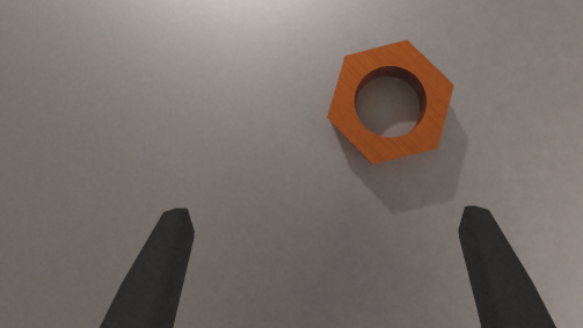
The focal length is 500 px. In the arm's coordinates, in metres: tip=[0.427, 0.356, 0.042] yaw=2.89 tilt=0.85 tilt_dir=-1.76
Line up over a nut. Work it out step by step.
Nut: pixel (407, 71)
Going straight down, the gripper lands at: (340, 198)
Error right in the image ≈ 0.025 m
Error up in the image ≈ 0.044 m
Image right, in the arm's axes = (cos(yaw), sin(yaw)) = (cos(2.89), sin(2.89)) = (-0.969, 0.249)
Image up, in the arm's axes = (-sin(yaw), cos(yaw)) = (-0.249, -0.969)
Move = error right * image right + error up * image up = 0.025 * (-0.969, 0.249) + 0.044 * (-0.249, -0.969) = (-0.035, -0.036) m
Target = tip + move = (0.427, 0.356) + (-0.035, -0.036) = (0.392, 0.320) m
Length of the move = sqrt((-0.035)^2 + (-0.036)^2) = 0.050 m
Lined up to begin with (within 0.02 m)? 0.050 >= 0.02, so no
